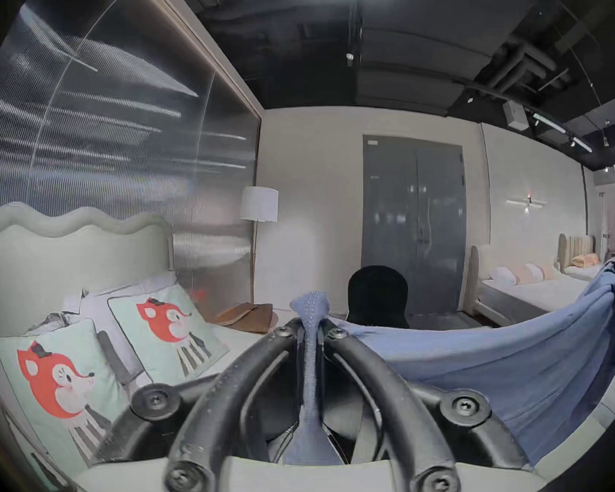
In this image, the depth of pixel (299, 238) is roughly 98.7 inches.
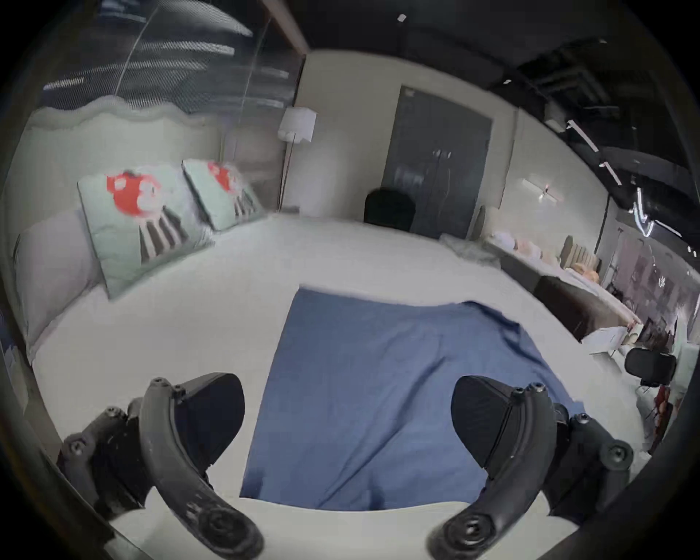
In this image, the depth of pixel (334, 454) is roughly 7.0 inches.
